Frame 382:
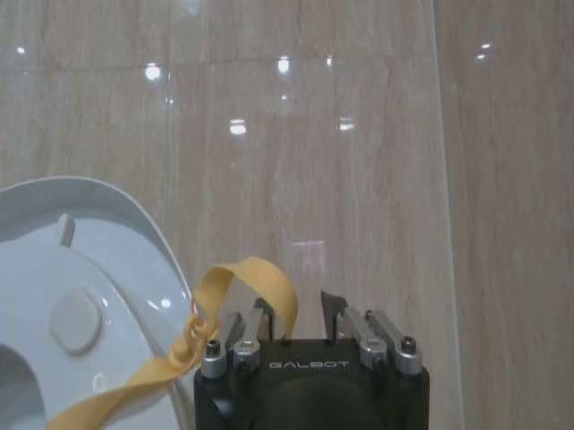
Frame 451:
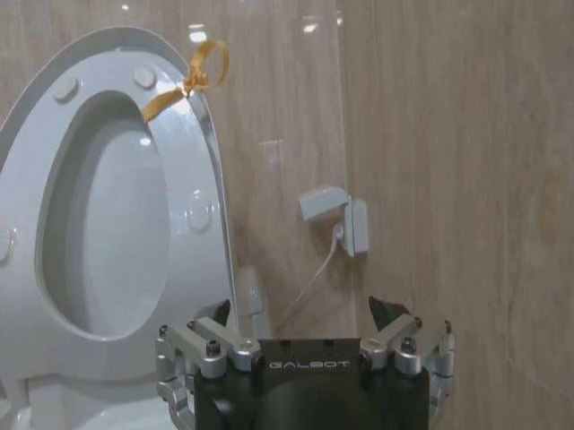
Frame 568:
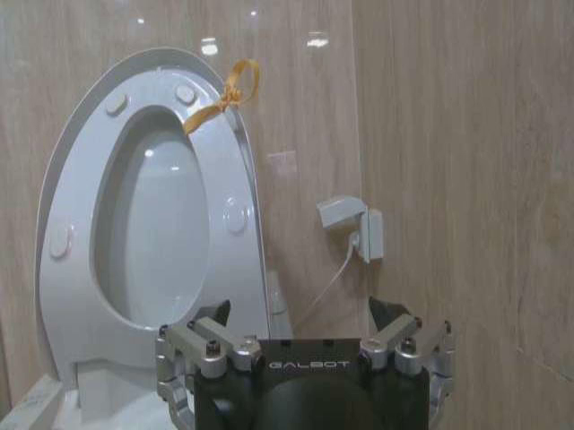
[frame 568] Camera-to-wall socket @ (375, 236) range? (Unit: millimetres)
717 mm
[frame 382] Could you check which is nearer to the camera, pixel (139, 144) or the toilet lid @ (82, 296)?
the toilet lid @ (82, 296)
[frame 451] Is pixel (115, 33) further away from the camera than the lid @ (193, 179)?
yes
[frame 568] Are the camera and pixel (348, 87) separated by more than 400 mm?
yes
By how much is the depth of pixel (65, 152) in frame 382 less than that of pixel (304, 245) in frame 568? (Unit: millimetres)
311 mm
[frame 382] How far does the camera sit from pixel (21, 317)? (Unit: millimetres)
193 mm
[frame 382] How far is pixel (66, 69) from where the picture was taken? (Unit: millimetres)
514 mm
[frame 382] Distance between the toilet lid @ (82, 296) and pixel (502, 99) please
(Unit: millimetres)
482 mm
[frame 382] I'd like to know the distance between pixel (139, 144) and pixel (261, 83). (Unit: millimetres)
225 mm
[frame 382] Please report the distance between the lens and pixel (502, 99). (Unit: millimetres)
376 mm
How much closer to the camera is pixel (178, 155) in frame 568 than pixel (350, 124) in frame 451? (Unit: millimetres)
201 mm
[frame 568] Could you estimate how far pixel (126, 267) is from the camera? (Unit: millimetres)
531 mm
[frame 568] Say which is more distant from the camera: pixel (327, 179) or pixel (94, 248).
pixel (327, 179)
